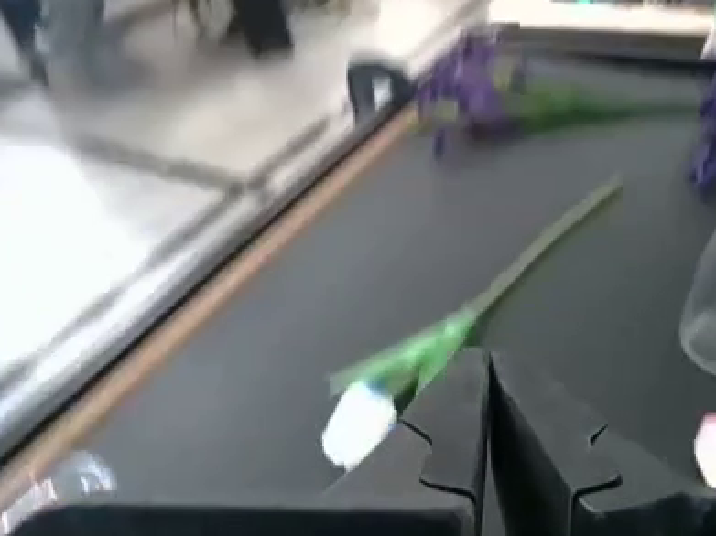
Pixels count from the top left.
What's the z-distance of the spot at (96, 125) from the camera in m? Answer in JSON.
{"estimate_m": 3.38}

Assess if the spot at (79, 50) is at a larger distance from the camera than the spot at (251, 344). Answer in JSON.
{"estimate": true}

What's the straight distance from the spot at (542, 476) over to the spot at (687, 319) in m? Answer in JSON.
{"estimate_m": 0.32}

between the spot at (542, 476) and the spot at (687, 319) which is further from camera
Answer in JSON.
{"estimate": "spot at (687, 319)"}

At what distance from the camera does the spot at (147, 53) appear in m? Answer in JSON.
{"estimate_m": 4.08}

